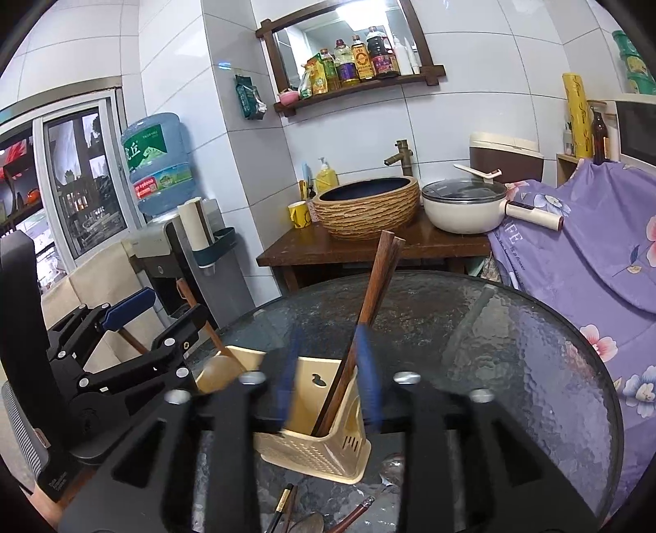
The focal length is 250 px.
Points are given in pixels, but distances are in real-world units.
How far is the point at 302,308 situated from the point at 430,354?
30.1 centimetres

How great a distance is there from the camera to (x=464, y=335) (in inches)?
14.27

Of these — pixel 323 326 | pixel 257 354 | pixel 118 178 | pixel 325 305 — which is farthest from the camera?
pixel 118 178

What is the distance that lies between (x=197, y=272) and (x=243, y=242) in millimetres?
236

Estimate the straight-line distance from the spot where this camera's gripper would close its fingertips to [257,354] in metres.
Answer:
0.128

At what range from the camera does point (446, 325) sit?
0.396 metres

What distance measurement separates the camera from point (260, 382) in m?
0.075

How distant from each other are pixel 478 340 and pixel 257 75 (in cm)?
127.5

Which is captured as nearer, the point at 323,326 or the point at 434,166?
the point at 323,326

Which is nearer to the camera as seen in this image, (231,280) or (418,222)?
(418,222)

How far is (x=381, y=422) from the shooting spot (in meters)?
0.061

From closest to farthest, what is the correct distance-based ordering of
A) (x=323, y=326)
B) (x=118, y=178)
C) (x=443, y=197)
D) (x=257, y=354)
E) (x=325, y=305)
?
(x=257, y=354) → (x=323, y=326) → (x=325, y=305) → (x=443, y=197) → (x=118, y=178)

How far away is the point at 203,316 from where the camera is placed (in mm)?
165

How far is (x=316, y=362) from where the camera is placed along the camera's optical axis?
0.659 feet

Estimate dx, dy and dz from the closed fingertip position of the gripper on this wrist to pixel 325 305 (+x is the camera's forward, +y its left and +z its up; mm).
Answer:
(417, 5, -52)

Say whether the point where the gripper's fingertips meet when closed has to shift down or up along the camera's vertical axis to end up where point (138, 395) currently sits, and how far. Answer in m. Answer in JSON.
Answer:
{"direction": "down", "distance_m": 0.024}

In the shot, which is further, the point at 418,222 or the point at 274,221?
the point at 274,221

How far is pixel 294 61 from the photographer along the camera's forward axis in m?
0.912

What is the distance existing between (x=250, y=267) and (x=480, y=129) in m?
1.157

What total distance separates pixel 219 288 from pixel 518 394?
3.259ft

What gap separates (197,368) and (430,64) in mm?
1255

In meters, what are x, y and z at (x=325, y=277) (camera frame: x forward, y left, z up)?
(1.087, 0.009, -0.055)

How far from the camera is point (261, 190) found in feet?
3.169

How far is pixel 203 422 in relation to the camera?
0.060 meters

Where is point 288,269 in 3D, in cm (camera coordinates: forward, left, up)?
(91.7, 14.1, -1.7)

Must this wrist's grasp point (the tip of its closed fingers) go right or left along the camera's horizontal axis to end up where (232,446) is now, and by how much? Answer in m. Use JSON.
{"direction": "left", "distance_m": 0.025}

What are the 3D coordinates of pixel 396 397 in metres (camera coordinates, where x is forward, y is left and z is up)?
(0.070, -0.022, -0.042)
